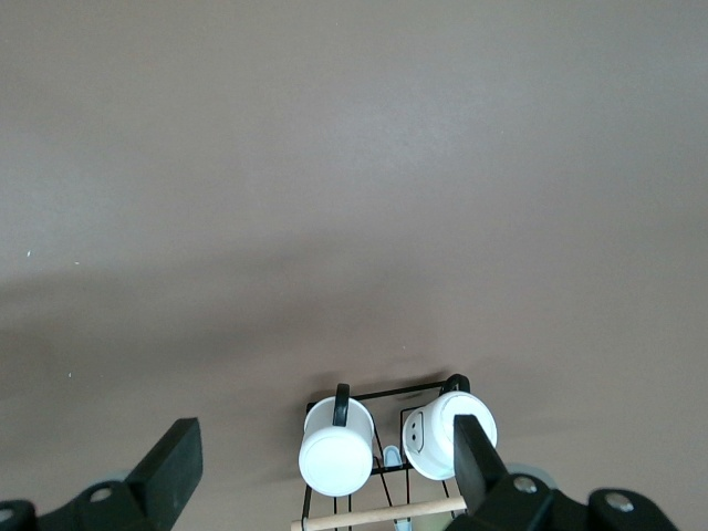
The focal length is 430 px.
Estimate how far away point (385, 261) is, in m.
0.596
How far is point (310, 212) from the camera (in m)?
0.583
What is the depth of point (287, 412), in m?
0.639
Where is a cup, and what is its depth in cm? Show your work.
Pixel: (335, 450)
Edges: (334, 496), (338, 384)
Size in the image = √((338 - 334)² + (496 - 384)²) = 112 px
Actual size ≈ 12.7 cm
Depth = focal length · actual size / size in the image = 430 · 12.7 / 112 = 48.8 cm
